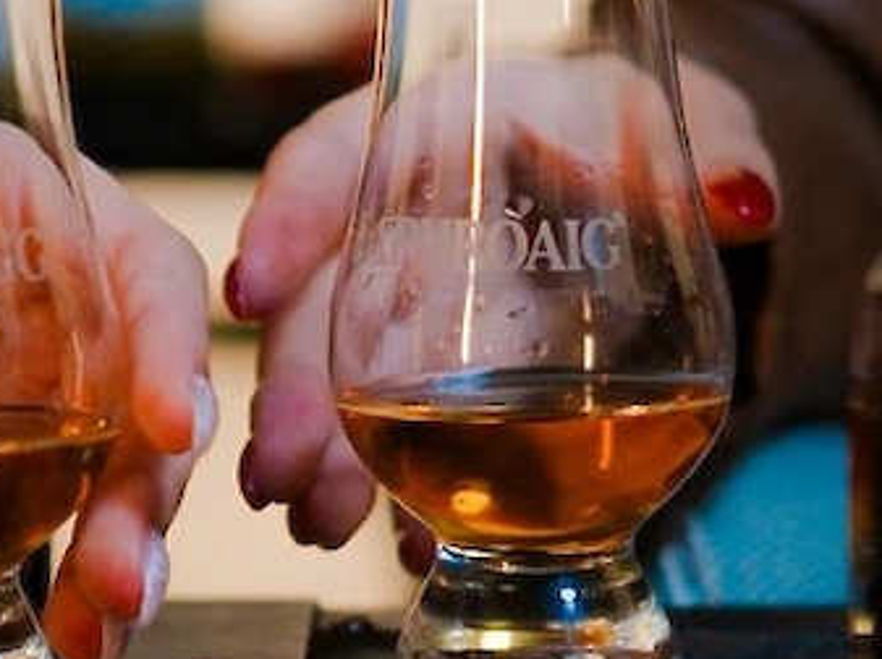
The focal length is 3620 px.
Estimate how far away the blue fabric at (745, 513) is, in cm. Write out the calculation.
Endpoints: (655, 558), (849, 558)
True span ≈ 4.7 cm
Span in pixels = 849 − 655 = 194 px
Distance = focal length × true span ÷ span in pixels = 3620 × 4.7 ÷ 194 = 87.7 cm
